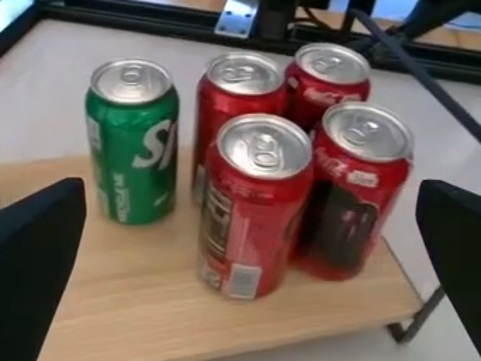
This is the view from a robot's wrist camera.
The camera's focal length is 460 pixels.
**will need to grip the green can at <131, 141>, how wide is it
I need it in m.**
The breadth of the green can at <131, 141> is about 0.059 m.

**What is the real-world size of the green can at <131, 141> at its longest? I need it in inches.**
At full length, the green can at <131, 141> measures close to 4.8 in.

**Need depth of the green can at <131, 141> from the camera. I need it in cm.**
Seen from the camera, the green can at <131, 141> lies at a depth of 29.4 cm.

